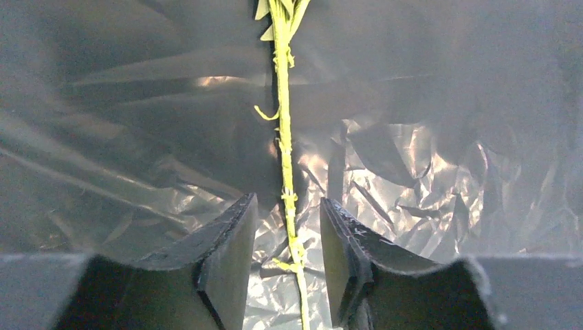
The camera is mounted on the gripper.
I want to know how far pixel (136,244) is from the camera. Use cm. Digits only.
15.6

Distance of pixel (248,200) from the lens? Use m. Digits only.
0.135

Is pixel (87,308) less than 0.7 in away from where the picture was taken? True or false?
False.

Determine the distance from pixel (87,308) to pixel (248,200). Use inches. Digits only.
4.0

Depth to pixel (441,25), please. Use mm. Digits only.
186

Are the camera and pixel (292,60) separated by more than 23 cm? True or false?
False.

